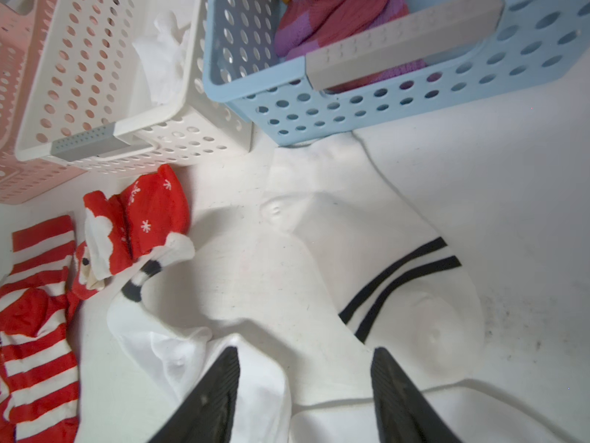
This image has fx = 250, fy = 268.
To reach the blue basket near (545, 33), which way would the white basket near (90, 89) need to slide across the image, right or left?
right
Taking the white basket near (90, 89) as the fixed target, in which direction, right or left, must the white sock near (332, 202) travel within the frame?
left
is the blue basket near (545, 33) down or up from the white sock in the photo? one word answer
up
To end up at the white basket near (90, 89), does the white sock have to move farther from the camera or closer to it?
farther
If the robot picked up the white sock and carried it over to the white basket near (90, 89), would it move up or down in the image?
up
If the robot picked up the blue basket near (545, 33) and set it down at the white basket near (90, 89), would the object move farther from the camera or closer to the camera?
farther
